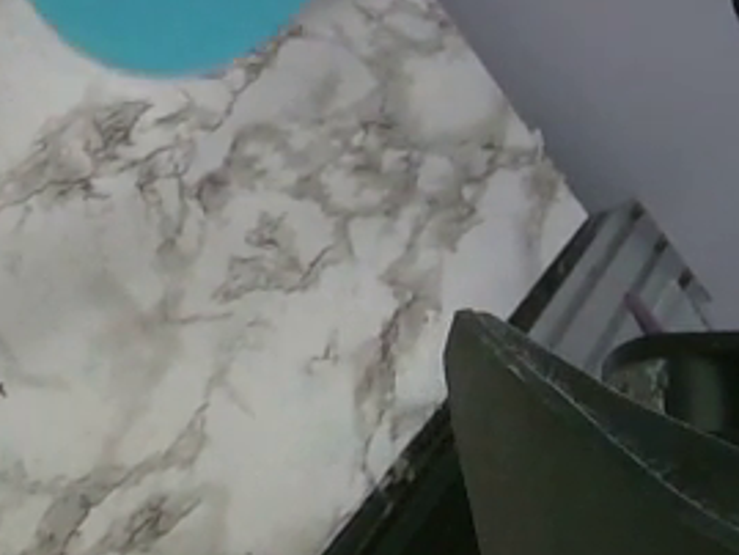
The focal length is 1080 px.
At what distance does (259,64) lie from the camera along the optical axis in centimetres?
57.4

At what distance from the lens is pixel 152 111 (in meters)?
0.503

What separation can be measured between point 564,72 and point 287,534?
1.429 feet

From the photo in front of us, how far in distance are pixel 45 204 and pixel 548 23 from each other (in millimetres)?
441

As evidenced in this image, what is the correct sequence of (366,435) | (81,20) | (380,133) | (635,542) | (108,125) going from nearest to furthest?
(635,542) → (81,20) → (108,125) → (366,435) → (380,133)

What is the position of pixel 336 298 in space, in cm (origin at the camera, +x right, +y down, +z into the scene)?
(-1.8, 1.0, 54.5)

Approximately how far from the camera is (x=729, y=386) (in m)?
0.464

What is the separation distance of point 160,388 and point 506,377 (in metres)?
0.336

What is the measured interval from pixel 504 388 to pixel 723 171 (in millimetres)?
682

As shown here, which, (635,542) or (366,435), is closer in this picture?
(635,542)

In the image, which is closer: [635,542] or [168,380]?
[635,542]

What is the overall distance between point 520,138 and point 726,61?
13.8 cm

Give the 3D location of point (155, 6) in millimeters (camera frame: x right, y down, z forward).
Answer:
(-36, -46, 177)

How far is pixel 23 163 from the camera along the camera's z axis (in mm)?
436

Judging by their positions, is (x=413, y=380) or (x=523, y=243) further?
(x=523, y=243)

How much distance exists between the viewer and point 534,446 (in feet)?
0.389

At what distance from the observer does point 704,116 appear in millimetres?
754

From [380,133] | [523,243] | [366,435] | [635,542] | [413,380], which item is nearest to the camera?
[635,542]

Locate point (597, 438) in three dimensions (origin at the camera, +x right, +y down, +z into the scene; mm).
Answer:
(20, 14, 103)

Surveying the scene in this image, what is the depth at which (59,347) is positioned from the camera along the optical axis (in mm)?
416

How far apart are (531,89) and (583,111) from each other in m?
0.039

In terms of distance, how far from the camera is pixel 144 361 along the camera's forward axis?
44.4 cm

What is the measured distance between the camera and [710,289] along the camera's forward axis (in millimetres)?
812
